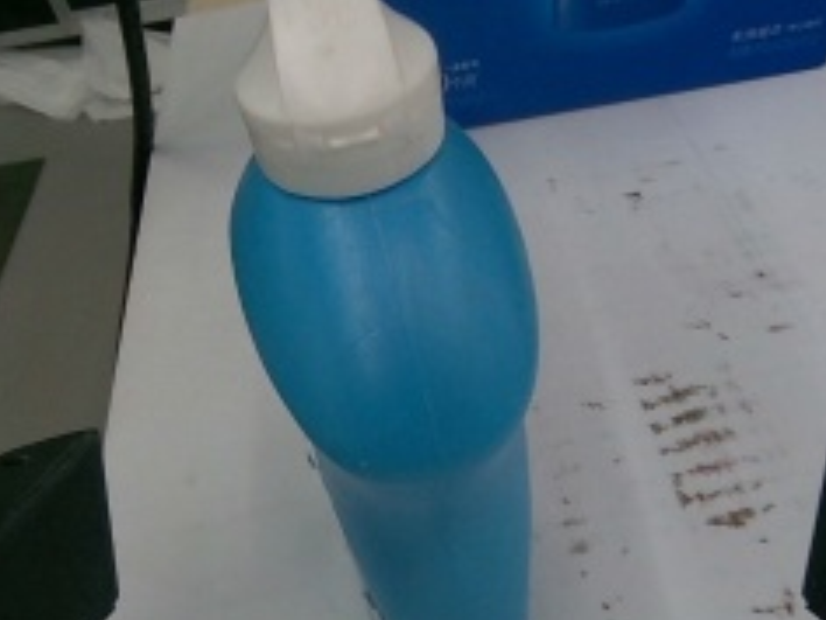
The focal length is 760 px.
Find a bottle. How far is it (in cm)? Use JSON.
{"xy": [404, 380], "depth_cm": 12.2}
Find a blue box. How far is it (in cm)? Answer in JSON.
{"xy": [628, 50], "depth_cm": 39.6}
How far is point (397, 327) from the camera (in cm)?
12.0
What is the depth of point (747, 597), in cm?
24.6
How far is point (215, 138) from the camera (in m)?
0.455
